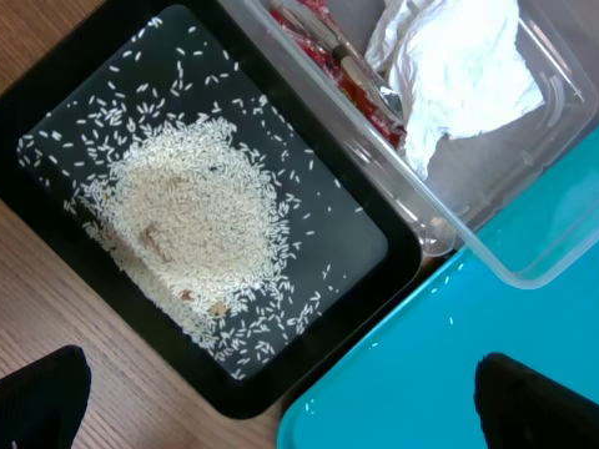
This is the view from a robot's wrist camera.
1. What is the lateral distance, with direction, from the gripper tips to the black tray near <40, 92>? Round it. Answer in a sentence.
It's 16 cm to the left.
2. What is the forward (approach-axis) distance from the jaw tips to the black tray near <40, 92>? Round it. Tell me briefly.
About 21 cm, forward only.
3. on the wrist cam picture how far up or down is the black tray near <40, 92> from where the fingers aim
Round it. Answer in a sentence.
The black tray near <40, 92> is 3 cm up.
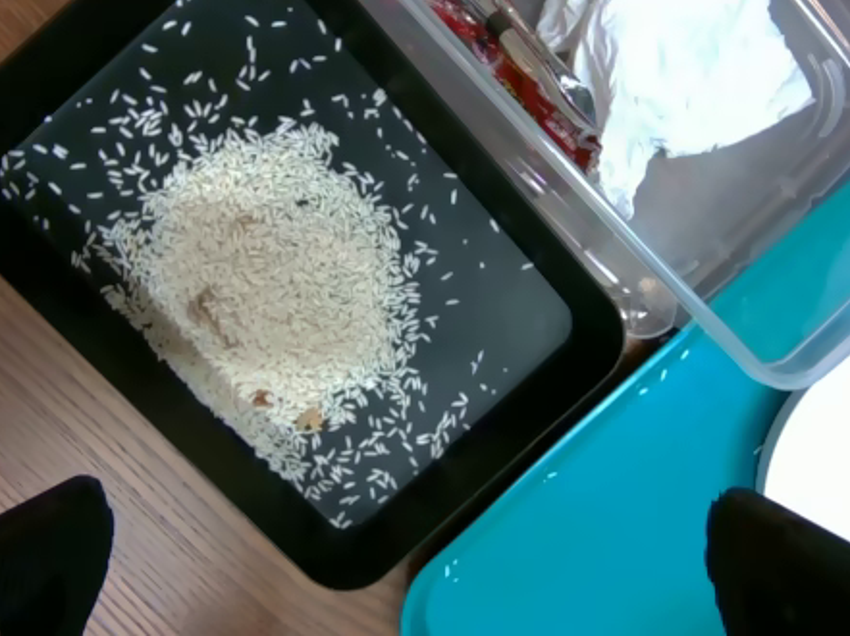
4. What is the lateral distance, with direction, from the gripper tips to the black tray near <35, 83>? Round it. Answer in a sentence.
It's 16 cm to the left.
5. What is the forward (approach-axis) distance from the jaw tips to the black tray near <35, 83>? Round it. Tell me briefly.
About 21 cm, forward only.
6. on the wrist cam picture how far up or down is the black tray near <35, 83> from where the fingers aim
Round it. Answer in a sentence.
The black tray near <35, 83> is 3 cm up.
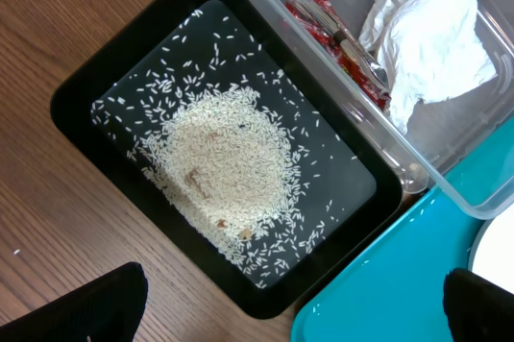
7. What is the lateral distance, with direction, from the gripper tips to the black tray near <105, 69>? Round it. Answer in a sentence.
It's 17 cm to the left.
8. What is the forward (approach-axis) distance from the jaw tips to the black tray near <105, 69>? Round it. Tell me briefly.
About 21 cm, forward only.
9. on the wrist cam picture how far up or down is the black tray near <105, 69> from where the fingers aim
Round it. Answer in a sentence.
The black tray near <105, 69> is 3 cm up.
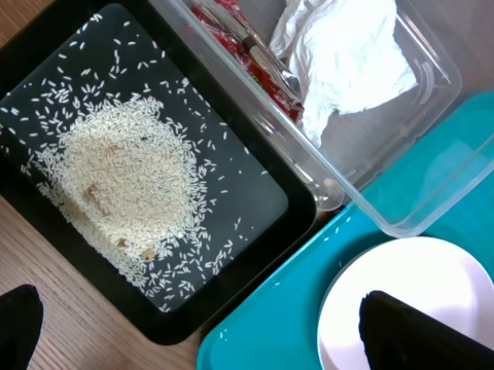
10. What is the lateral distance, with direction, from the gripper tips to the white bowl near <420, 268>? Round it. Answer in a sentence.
It's 22 cm to the right.
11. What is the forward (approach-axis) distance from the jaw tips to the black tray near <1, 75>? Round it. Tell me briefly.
About 21 cm, forward only.
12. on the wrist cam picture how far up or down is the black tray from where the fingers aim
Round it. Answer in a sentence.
The black tray is 3 cm up.
